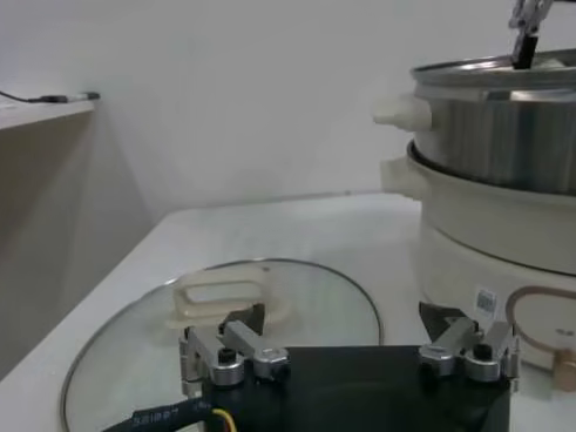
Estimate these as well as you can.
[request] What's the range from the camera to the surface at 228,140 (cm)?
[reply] 68.2 cm
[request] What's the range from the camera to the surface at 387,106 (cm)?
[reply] 31.8 cm
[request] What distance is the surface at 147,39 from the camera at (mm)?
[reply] 634 mm
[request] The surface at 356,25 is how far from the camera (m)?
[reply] 0.589 m
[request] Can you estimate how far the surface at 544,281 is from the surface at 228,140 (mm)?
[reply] 545 mm
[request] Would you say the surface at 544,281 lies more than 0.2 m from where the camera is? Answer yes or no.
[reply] yes
